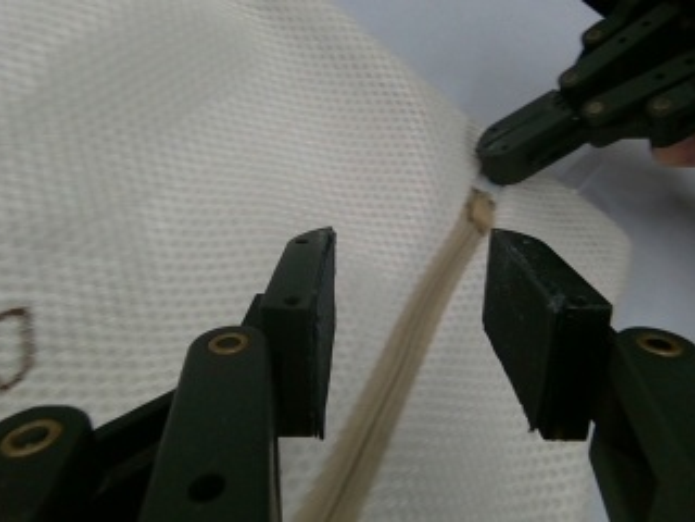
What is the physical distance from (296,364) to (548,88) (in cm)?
24.0

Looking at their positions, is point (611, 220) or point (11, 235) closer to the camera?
point (11, 235)

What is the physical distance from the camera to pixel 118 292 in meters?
0.13

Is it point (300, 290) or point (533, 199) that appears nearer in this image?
point (300, 290)

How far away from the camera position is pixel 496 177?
0.652 ft

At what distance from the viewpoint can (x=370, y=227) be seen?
0.590ft

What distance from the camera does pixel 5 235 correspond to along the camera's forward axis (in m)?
0.13

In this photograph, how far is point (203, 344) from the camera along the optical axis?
7.3cm

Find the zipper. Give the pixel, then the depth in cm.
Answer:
(415, 349), 16.3 cm

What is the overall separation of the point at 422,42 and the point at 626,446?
221 millimetres

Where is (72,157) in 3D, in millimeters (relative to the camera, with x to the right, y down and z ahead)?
(-83, -31, 145)

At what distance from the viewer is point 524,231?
0.641ft

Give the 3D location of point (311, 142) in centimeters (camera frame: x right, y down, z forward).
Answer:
(-1.4, -4.7, 18.8)

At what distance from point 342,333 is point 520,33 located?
21.4 cm

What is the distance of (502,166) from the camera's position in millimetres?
193

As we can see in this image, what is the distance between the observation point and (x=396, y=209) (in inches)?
7.31

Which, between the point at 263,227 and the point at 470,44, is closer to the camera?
the point at 263,227

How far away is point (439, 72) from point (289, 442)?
0.19 metres
